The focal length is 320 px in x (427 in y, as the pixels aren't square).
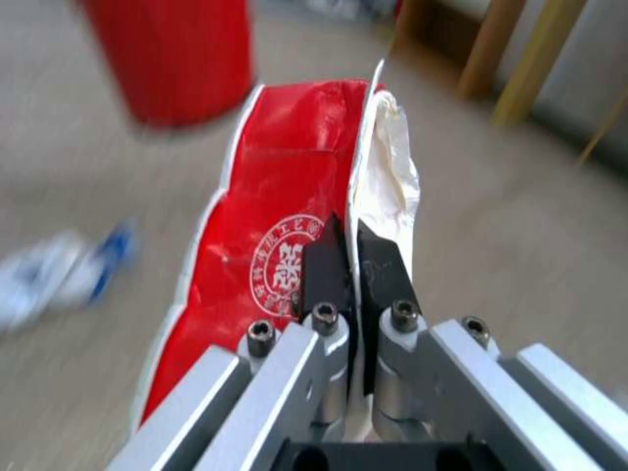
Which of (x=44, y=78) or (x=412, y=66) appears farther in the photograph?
(x=412, y=66)

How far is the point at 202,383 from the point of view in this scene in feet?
0.234

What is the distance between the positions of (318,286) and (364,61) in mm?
1510

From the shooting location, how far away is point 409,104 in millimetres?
1242

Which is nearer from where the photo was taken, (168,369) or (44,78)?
(168,369)

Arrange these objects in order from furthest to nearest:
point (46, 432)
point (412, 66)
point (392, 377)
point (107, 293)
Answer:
point (412, 66)
point (107, 293)
point (46, 432)
point (392, 377)

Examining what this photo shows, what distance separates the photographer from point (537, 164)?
1.191 metres

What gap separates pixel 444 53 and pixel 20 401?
5.723ft

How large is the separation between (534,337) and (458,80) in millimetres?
1063

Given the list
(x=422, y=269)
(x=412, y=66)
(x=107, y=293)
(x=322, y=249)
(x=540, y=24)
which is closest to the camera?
(x=322, y=249)

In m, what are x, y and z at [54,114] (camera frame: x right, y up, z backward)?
(-0.513, 0.178, -0.626)

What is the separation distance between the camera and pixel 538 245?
0.796 metres

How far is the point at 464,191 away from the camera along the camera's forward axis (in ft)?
2.897

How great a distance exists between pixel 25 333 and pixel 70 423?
10.8 cm

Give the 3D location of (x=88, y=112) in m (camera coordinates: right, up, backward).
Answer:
(-0.467, 0.190, -0.655)

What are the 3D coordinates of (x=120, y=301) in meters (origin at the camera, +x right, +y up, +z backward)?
(-0.248, -0.064, -0.406)

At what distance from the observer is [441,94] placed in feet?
4.747

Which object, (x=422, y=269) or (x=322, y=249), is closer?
(x=322, y=249)

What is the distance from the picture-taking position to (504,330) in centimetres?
56.4

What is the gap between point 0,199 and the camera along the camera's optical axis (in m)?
0.469

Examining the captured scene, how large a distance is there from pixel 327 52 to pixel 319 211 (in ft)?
4.584

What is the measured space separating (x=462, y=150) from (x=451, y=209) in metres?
0.371

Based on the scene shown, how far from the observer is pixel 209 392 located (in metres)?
0.070
